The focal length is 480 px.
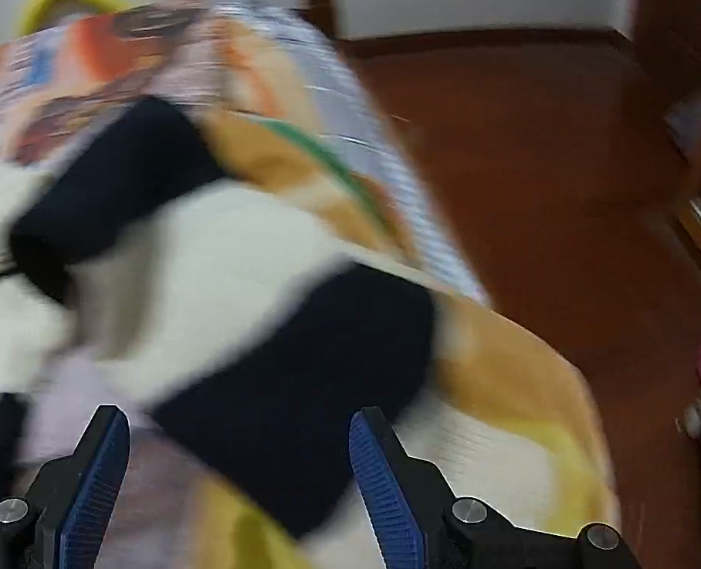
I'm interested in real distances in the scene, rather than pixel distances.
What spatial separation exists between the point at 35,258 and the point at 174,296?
0.073 m

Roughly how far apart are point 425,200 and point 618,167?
106.7 cm

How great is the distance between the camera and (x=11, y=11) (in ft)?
3.407

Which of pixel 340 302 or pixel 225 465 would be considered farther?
pixel 340 302

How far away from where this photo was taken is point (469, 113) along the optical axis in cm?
137.9

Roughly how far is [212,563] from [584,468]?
0.625 feet

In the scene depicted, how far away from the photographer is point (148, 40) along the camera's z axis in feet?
1.807

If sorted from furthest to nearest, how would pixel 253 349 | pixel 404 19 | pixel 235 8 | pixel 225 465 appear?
pixel 404 19 → pixel 235 8 → pixel 253 349 → pixel 225 465

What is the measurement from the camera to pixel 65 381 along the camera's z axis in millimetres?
213

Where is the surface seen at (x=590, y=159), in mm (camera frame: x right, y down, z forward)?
(730, -364, 1257)

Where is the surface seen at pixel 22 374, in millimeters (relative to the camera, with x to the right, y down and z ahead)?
(-177, 49, 212)

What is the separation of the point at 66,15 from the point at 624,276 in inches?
67.72

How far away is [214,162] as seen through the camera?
27.6cm

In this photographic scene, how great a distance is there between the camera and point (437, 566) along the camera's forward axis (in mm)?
69

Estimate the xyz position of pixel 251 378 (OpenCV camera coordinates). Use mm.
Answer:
(-42, 41, 201)

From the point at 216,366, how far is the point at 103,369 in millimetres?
63

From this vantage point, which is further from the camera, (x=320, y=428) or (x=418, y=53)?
(x=418, y=53)

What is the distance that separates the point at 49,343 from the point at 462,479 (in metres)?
0.225

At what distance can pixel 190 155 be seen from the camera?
0.866 ft

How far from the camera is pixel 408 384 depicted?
200 mm

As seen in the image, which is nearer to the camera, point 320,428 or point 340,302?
point 320,428

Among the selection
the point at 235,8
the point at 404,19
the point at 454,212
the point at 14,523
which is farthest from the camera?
the point at 404,19

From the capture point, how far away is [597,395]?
834 millimetres
